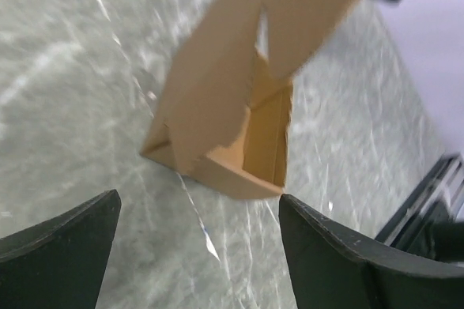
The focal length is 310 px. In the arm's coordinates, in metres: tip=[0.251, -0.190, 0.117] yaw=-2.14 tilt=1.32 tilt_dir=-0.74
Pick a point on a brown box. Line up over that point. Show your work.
Brown box: pixel (219, 129)
Going straight down, the gripper lands at: (126, 230)
Error right in the image ~ -0.004 m
Error up in the image ~ 0.027 m
Image right, in the arm's axes = (cos(yaw), sin(yaw)) = (cos(-2.14), sin(-2.14)) = (-0.539, -0.842)
Image up, in the arm's axes = (-sin(yaw), cos(yaw)) = (0.842, -0.539)
Move = error right * image right + error up * image up = -0.004 * (-0.539, -0.842) + 0.027 * (0.842, -0.539) = (0.025, -0.011) m
Target = tip + move = (0.251, -0.190) + (0.025, -0.011) = (0.276, -0.201) m
Distance to move = sqrt(0.025**2 + (-0.011)**2) = 0.027 m
Lined up already (within 0.02 m)? 0.027 >= 0.02, so no
